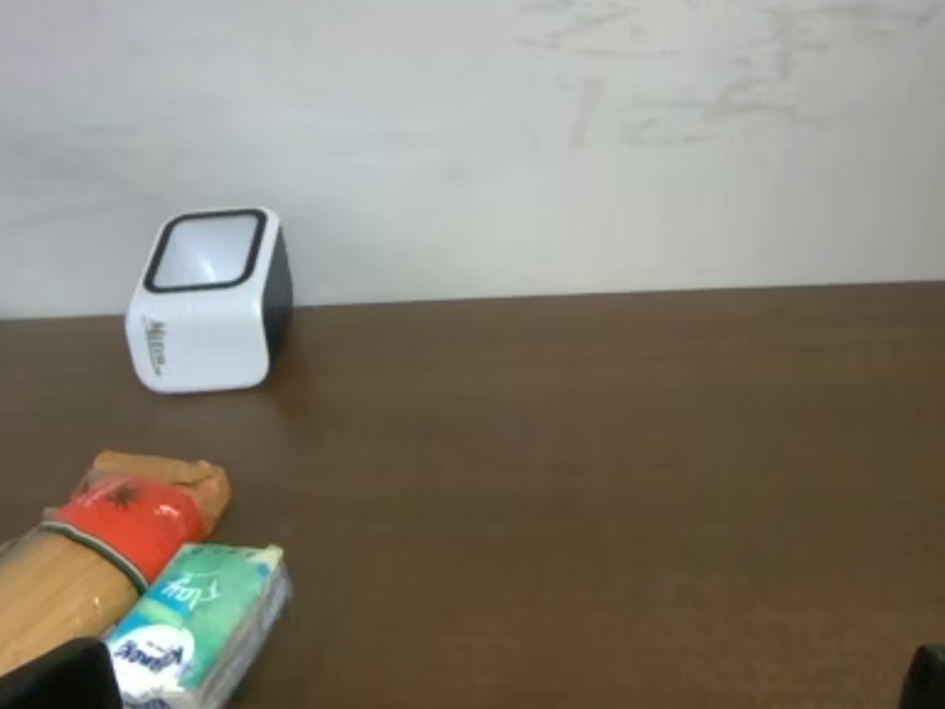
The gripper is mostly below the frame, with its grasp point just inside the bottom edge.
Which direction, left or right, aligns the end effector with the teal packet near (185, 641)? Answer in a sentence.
For alignment with the teal packet near (185, 641), the direction of travel is left.
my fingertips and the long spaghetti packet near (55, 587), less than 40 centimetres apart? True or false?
true
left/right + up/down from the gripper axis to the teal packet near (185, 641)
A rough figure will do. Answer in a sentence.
Move the gripper 0.12 metres to the left and 0.14 metres down.
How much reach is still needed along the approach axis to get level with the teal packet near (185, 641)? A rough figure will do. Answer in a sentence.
Along where the gripper points, the separation between its tips and the teal packet near (185, 641) is 0.16 metres.
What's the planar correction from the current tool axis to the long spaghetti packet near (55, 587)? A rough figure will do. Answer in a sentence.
It's 0.19 metres to the left and 0.14 metres down in the gripper's frame.
